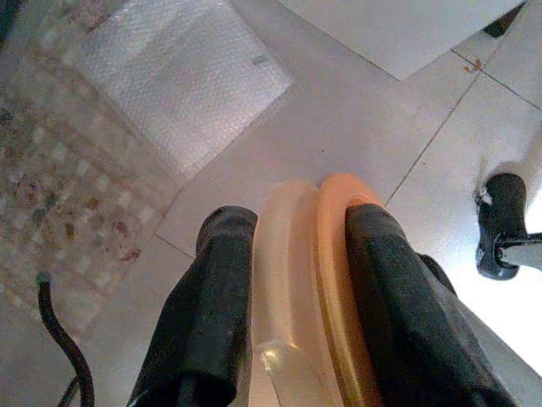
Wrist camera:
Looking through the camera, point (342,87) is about 61.5 centimetres away.
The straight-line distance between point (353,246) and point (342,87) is 59.0 centimetres.
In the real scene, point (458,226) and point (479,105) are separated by 20.7 centimetres, point to point.
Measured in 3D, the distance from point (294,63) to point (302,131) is 12.1 centimetres.
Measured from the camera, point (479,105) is 56.5 centimetres away.
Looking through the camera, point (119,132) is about 65.6 centimetres away.
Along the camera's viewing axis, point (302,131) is 62.7 centimetres out.
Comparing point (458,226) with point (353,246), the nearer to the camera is point (353,246).
